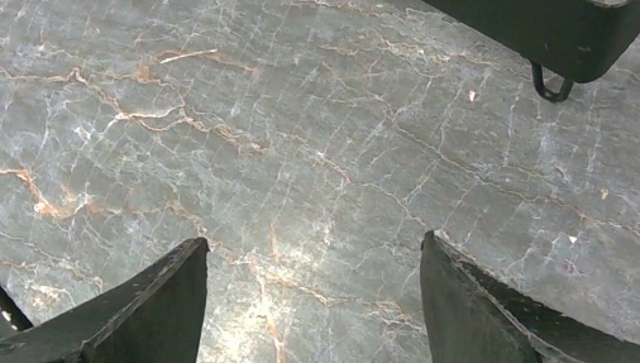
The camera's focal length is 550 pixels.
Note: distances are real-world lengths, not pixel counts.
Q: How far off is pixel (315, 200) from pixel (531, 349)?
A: 19.0 centimeters
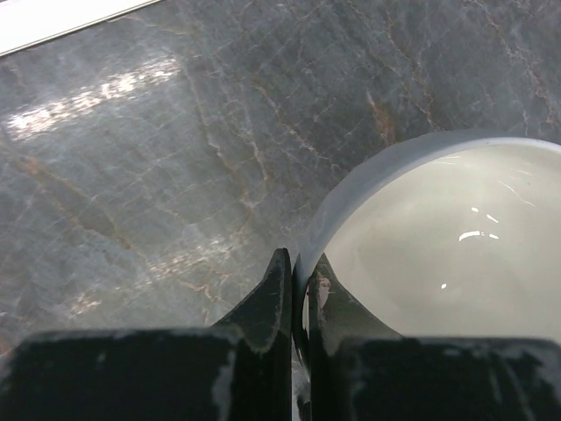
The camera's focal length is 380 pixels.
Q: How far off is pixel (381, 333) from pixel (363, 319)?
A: 0.9 centimeters
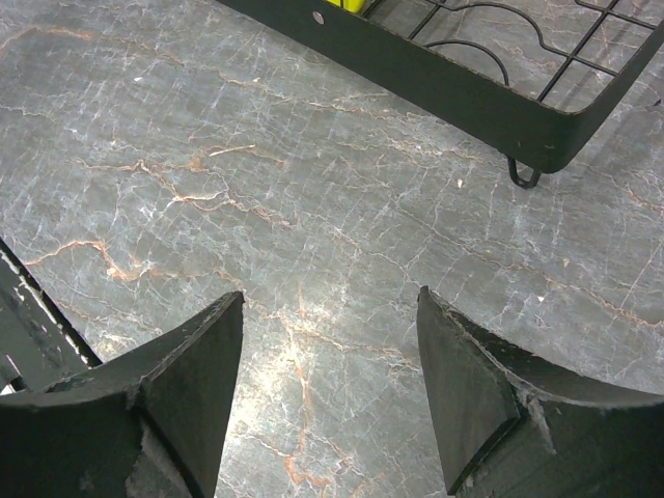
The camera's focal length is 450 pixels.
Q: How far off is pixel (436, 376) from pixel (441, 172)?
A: 17.5 centimeters
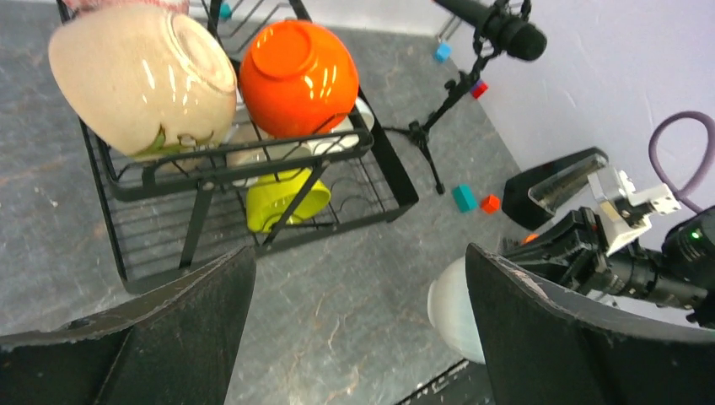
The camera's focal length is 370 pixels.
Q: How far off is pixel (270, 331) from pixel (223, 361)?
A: 36.8 centimeters
